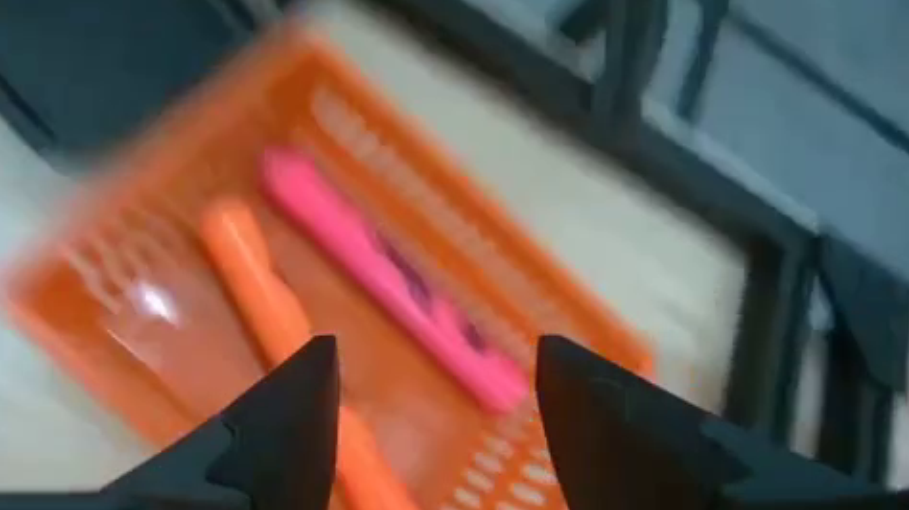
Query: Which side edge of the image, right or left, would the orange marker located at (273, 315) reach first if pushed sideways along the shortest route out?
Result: Left.
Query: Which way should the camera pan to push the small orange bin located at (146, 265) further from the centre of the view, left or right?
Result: Right.
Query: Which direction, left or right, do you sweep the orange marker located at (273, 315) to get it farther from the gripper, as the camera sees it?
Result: Left.
